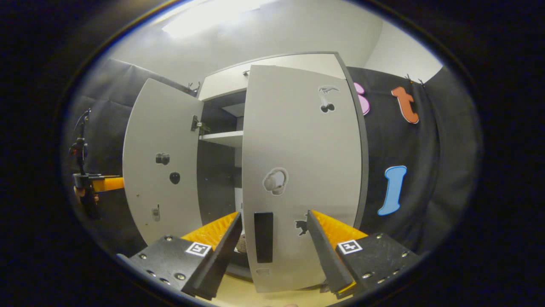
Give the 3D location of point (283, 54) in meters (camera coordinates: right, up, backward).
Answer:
(0.034, 0.398, -0.348)

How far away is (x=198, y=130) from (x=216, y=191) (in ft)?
0.95

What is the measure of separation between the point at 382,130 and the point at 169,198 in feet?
2.91

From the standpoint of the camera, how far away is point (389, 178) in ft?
1.58

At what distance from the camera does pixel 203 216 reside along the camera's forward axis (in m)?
0.44

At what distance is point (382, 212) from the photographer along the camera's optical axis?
48.9cm

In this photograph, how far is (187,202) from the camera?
355mm

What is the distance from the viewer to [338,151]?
249 millimetres

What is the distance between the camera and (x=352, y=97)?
0.886ft

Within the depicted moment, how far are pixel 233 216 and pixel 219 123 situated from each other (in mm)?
509

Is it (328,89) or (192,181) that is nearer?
(328,89)

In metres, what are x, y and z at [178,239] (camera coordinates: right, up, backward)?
(-0.074, -0.072, -0.068)

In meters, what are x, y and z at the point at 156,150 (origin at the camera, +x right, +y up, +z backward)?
(-0.307, 0.019, -0.265)

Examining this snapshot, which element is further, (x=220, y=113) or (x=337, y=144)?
(x=220, y=113)

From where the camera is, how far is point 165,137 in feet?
0.95

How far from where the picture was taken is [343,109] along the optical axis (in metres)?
0.26

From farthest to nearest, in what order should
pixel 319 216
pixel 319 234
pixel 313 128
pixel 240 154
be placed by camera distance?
pixel 240 154
pixel 313 128
pixel 319 216
pixel 319 234

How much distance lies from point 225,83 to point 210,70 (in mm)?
1414

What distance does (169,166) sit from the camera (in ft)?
1.00

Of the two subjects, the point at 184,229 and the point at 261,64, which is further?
the point at 261,64

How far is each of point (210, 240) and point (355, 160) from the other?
0.957ft

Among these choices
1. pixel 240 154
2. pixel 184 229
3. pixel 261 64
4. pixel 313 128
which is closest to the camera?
pixel 313 128

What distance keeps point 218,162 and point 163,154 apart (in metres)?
0.28
